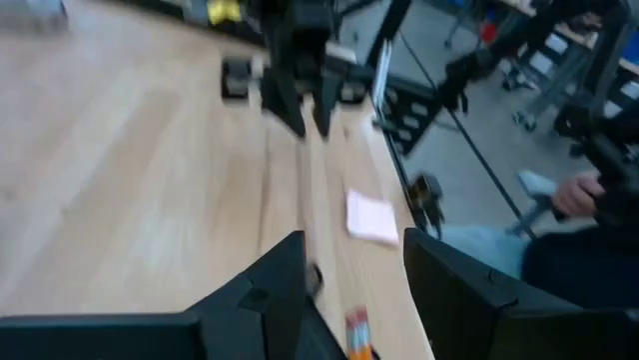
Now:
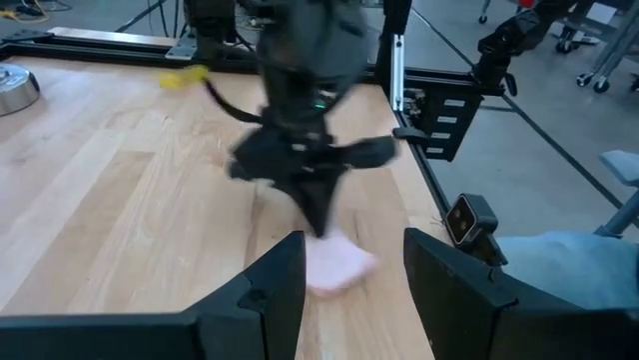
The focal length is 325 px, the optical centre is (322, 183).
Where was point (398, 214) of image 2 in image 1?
[373, 180]
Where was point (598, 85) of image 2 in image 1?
[528, 124]
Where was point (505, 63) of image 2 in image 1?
[462, 85]
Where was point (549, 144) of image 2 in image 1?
[482, 165]
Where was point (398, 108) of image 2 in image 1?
[378, 103]
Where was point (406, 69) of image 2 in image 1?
[388, 73]
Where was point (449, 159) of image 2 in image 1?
[406, 157]
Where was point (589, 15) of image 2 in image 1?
[532, 62]
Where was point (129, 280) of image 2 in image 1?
[173, 188]
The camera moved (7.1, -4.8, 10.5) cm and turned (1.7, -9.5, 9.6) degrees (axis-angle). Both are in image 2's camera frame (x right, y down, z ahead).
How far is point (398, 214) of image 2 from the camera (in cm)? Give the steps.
Same point in image 1: (373, 180)
Lens distortion: small
With the camera's turn undone = (373, 180) rotated by (-1.7, 9.5, -9.6) degrees = (429, 176)
Shift in y = 176 - 214 = -38 px
Pixels from centre = 176 - 183 = -7 px
Depth = (focal length * move down - pixels from centre * move ahead) / shift = (325 * (-4.8) - (-7) * 10.5) / (-38) = (-1560 - (-73.5)) / (-38) = -1486.5 / (-38) = 39.1 cm
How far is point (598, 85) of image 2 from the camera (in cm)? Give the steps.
Same point in image 1: (528, 124)
Lens distortion: small
With the camera's turn undone = (528, 124) rotated by (-1.7, 9.5, -9.6) degrees = (597, 84)
Shift in x = 597 - 598 = -1 px, too small to triangulate
Estimated depth ≈ 320.2 cm
